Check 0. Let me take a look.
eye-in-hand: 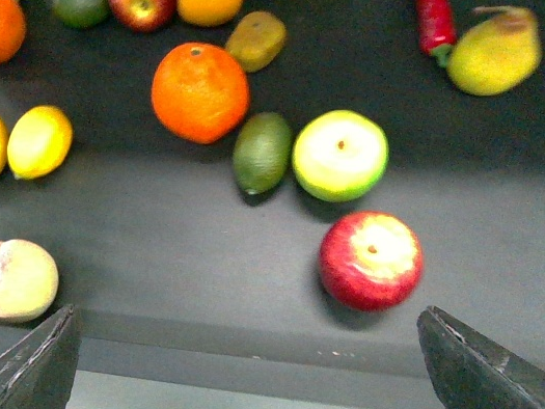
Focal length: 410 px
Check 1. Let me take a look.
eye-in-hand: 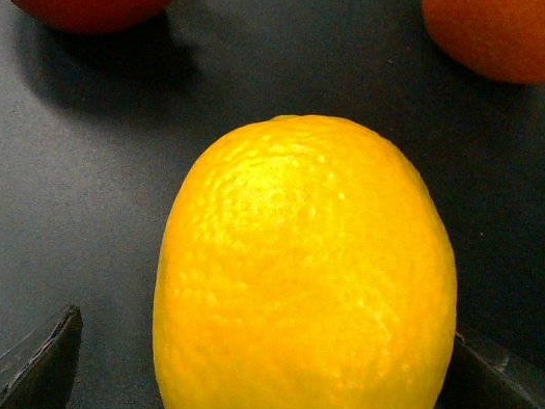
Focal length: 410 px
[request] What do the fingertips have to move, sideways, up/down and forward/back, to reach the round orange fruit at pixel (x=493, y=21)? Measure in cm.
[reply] right 9.0 cm, up 6.1 cm and forward 8.4 cm
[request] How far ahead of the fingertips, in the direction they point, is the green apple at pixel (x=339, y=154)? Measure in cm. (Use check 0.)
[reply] 27.6 cm
